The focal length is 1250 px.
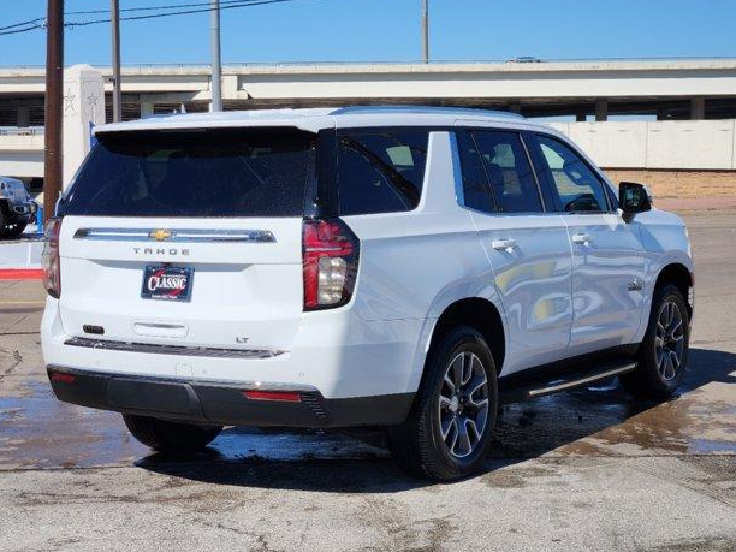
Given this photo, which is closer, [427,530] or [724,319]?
[427,530]

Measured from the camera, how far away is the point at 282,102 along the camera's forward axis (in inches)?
2953

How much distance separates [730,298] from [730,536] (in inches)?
382

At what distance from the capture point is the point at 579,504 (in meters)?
6.06

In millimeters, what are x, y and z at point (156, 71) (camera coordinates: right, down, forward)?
(-12452, -12062, 73869)

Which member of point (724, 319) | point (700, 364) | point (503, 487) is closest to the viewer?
point (503, 487)

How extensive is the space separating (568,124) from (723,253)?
38056 mm

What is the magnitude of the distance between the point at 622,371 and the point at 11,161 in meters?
69.1

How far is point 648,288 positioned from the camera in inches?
333

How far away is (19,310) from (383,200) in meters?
9.52

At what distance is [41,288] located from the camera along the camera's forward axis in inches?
699

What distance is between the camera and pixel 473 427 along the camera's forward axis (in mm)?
6735

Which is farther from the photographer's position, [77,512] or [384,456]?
[384,456]

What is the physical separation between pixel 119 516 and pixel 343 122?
7.12 feet

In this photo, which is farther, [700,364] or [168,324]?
[700,364]

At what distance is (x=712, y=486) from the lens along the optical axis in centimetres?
640

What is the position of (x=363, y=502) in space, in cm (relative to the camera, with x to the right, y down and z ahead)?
(-2, 111, 617)

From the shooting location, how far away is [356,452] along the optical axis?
23.9ft

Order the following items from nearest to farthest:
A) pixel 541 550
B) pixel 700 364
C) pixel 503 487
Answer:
pixel 541 550 < pixel 503 487 < pixel 700 364

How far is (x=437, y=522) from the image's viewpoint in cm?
578

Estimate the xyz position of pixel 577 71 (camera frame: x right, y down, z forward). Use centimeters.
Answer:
(1156, -1127, 6899)

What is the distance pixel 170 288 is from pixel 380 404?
116 centimetres

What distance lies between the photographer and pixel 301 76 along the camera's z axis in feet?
233
